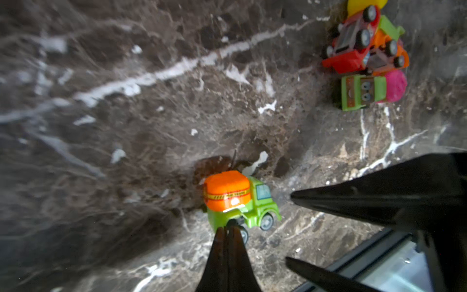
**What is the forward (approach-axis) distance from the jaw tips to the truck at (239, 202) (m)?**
approximately 0.012 meters

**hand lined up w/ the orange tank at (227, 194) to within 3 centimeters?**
yes

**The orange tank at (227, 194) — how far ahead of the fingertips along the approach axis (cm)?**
approximately 1.3 centimeters

